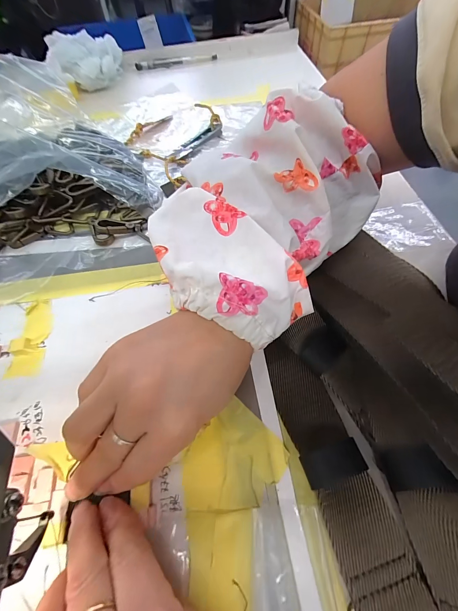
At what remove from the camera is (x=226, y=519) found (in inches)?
6.26

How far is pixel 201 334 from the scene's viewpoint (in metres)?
0.155

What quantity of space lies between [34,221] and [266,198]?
24.2 cm

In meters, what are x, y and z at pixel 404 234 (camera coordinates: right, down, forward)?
(0.170, -0.068, 0.273)

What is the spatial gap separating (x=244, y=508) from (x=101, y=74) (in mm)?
601

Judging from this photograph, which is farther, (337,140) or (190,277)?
(337,140)

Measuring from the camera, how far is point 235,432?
181 millimetres

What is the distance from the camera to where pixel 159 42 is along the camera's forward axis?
176.9 cm

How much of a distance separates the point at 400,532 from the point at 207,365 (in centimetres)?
13.2

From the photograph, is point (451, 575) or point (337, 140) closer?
point (451, 575)

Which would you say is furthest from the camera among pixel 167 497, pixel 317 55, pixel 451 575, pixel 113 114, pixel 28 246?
pixel 317 55

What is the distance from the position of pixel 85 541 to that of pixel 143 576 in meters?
0.035

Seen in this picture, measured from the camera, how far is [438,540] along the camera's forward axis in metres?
0.133

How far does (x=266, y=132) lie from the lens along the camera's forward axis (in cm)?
20.1

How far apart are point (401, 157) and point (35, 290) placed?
31.4cm

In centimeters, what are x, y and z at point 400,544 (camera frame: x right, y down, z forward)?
(8.7, 12.1, 14.3)

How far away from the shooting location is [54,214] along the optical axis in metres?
0.289

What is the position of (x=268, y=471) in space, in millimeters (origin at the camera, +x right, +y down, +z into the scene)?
(24, 100, 169)

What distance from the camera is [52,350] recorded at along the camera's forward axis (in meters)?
0.220

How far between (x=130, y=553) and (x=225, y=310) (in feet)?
0.390

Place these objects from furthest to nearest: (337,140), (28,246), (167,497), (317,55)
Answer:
1. (317,55)
2. (28,246)
3. (337,140)
4. (167,497)

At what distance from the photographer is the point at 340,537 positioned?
14.6 centimetres

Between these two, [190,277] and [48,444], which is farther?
[48,444]
